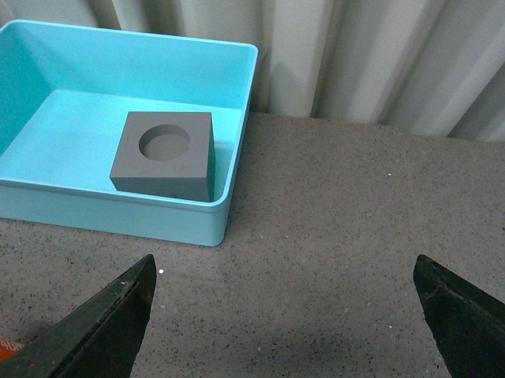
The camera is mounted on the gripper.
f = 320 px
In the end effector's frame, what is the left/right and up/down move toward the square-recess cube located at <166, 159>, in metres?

0.095 m to the left, 0.058 m down

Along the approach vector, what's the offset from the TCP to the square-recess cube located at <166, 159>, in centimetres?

approximately 21.1 cm

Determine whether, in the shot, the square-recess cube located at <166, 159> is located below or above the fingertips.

above

